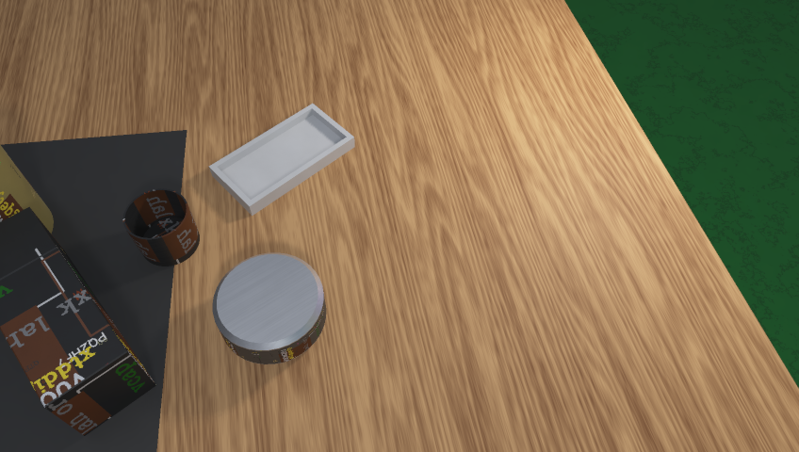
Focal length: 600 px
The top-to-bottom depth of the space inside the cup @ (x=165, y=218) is 1.5 in.
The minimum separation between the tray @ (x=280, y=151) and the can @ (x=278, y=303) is 2.5 in.
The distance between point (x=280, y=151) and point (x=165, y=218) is 4.9 in.
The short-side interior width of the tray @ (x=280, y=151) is 2.1 in.
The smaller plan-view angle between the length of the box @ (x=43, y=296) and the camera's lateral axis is 48 deg.
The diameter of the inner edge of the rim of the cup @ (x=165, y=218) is 1.9 in.
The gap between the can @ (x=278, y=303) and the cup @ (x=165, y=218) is 2.1 in.
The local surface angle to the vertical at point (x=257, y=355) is 0 deg.
